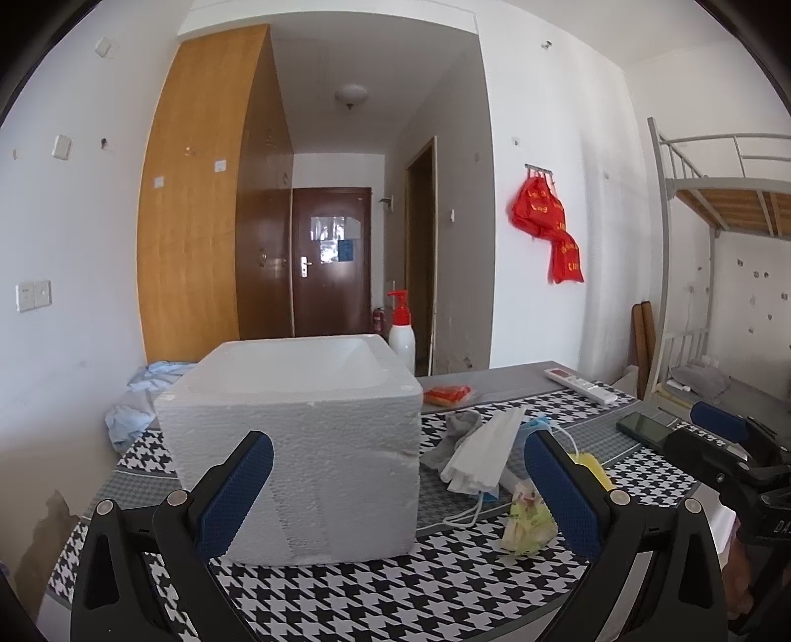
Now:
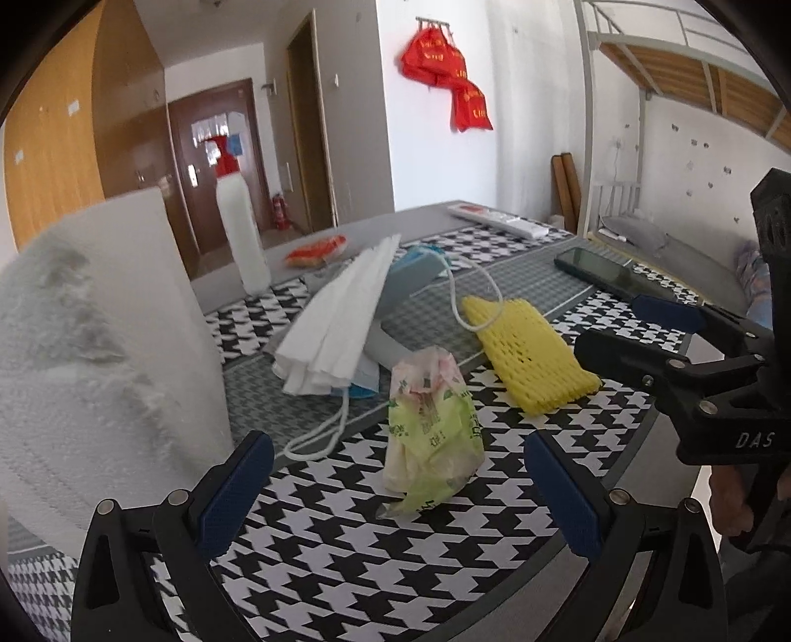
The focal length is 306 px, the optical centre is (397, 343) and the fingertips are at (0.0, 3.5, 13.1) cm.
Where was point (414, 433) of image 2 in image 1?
[523, 518]
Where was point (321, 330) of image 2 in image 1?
[478, 457]
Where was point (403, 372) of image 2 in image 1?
[521, 488]
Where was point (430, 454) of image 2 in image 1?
[531, 528]
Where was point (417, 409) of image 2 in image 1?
[525, 508]
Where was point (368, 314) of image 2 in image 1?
[506, 453]
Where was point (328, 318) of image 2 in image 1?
[482, 451]
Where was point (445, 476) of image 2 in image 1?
[537, 539]
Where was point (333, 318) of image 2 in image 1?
[486, 452]
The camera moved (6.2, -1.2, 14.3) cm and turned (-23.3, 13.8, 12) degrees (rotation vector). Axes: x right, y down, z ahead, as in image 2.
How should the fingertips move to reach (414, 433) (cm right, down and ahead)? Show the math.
In image 1: (523, 518)
Lens distortion: too large to triangulate
Depth by eye ≈ 14.2 cm
Right of the camera = (x - centre x) · depth / focal length = (414 - 397) · 14.2 / 306 = 0.8 cm
Down from the camera = (y - centre y) · depth / focal length = (433 - 343) · 14.2 / 306 = 4.2 cm
From the fingertips = (right, down, depth) - fingertips = (0.8, 4.2, 14.2) - (0.0, 3.5, 13.1) = (0.8, 0.7, 1.1) cm
Between the fingers? maybe
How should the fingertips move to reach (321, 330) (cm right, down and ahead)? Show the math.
In image 1: (478, 457)
Lens distortion: too large to triangulate
Depth by eye ≈ 17.7 cm
Right of the camera ≈ -4.6 cm
Down from the camera ≈ -0.8 cm
From the fingertips = (right, down, depth) - fingertips = (-4.6, -0.8, 17.7) - (0.0, 3.5, 13.1) = (-4.6, -4.3, 4.6) cm
Between the fingers? no
